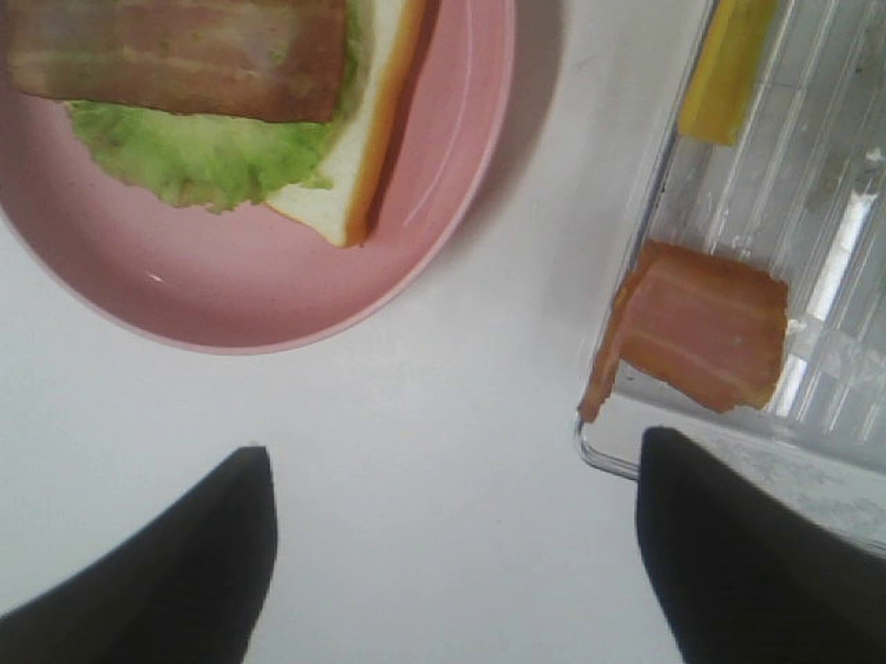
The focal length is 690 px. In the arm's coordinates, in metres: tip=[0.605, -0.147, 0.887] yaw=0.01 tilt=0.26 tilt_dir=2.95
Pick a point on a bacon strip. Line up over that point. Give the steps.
Bacon strip: at (698, 327)
Going straight down, the gripper lands at: (549, 295)
Offset right in the picture: about 0.050 m
Offset up in the picture: about -0.003 m
Picture right, in the arm's axes = (cos(yaw), sin(yaw)) = (cos(0.01), sin(0.01)) = (1.000, 0.010)
Picture up, in the arm's axes = (-sin(yaw), cos(yaw)) = (-0.010, 1.000)
Move = offset right * picture right + offset up * picture up = 0.050 * (1.000, 0.010) + (-0.003) * (-0.010, 1.000) = (0.050, -0.003) m
Target = tip + move = (0.605, -0.147) + (0.050, -0.003) = (0.655, -0.150) m
Distance to move = sqrt(0.050^2 + (-0.003)^2) = 0.050 m
Lined up already (within 0.02 m)? 0.050 >= 0.02, so no
